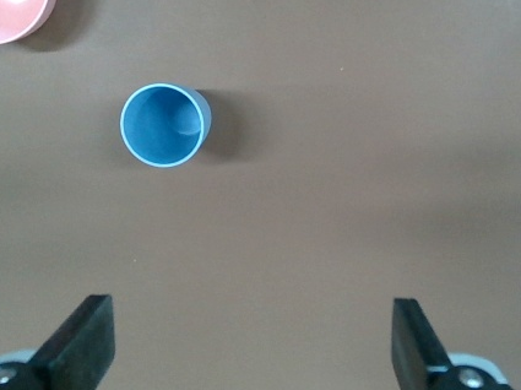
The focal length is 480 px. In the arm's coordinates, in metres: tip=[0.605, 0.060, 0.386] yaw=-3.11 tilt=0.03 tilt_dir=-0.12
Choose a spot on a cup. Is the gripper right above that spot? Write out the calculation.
Cup: at (167, 117)
Spot straight below the gripper: (286, 150)
Gap right in the image ≈ -0.135 m
Gap up in the image ≈ 0.041 m
Image right, in the arm's axes = (cos(yaw), sin(yaw)) = (cos(-3.11), sin(-3.11)) = (-1.000, -0.032)
Image up, in the arm's axes = (-sin(yaw), cos(yaw)) = (0.032, -1.000)
Move = gap right · image right + gap up · image up = -0.135 · (-1.000, -0.032) + 0.041 · (0.032, -1.000) = (0.136, -0.037) m
New position = tip + move = (0.605, 0.060) + (0.136, -0.037) = (0.741, 0.023) m
Length of the move = √(0.136² + (-0.037)²) = 0.141 m
Lined up (within 0.02 m)? 0.141 ≥ 0.02, so no
